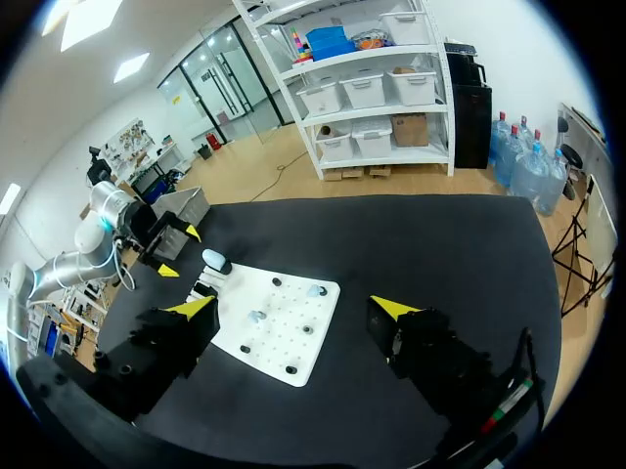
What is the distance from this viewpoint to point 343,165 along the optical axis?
1613 millimetres

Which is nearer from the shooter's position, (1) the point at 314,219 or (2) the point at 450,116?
(1) the point at 314,219

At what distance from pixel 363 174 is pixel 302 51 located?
112.9cm

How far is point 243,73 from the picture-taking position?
2678 mm

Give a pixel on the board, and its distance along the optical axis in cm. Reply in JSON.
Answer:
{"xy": [285, 337], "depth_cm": 25.9}

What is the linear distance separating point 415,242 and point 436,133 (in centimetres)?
177.5

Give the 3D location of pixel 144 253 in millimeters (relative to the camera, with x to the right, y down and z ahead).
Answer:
(-319, 53, 333)

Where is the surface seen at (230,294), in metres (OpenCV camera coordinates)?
(-0.126, 0.121, 0.346)

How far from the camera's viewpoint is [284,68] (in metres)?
1.231

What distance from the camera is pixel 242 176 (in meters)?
2.538

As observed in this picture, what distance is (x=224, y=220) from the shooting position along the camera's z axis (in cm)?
53.2

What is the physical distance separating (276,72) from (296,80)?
1582mm

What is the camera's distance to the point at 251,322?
0.962ft

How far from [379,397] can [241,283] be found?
11.39 inches

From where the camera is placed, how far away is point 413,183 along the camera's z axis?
1378 mm

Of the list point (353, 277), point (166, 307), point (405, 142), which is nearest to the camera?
point (353, 277)

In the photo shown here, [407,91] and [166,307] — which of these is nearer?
[166,307]

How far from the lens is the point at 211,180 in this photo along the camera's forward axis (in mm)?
2895
